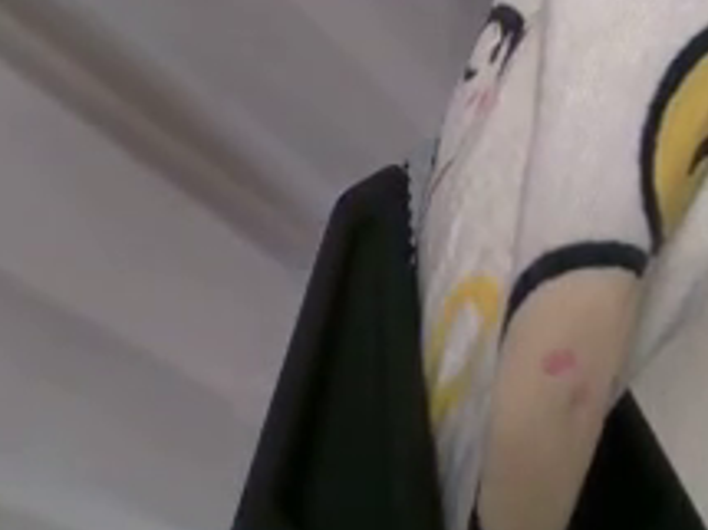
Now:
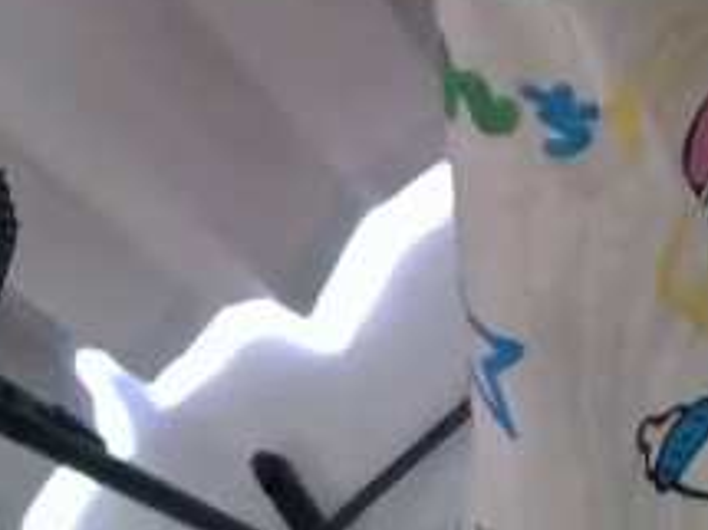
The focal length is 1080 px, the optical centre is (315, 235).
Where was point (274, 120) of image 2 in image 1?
[182, 384]
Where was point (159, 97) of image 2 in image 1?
[64, 402]
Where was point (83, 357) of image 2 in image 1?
out of view
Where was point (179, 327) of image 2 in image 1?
out of view
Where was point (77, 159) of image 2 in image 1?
[1, 487]
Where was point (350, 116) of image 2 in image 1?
[254, 355]
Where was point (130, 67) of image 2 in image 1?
[27, 386]
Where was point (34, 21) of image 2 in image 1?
out of view
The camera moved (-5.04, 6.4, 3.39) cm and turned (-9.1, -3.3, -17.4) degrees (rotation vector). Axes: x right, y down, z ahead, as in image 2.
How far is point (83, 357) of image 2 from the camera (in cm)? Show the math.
In image 1: out of view, so can't triangulate
Depth ~ 132.4 cm
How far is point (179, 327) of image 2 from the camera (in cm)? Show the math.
In image 1: out of view, so can't triangulate
Depth ~ 135.2 cm
